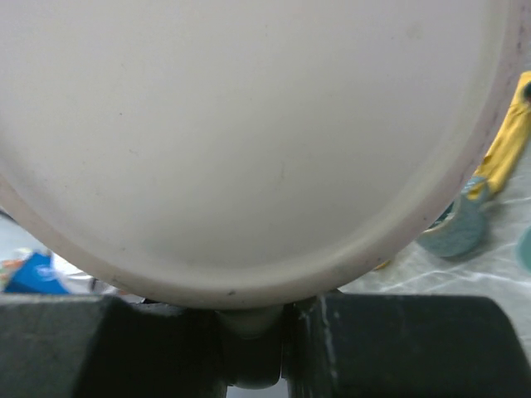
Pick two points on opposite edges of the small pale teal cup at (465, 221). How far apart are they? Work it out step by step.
Actual size ≈ 13.5 cm
Edge pixels: (434, 255), (490, 194)
Apparent size = √((490 − 434)² + (255 − 194)²) = 83 px
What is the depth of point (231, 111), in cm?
6.2
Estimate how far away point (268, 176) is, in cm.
6.2
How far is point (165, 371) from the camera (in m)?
0.035
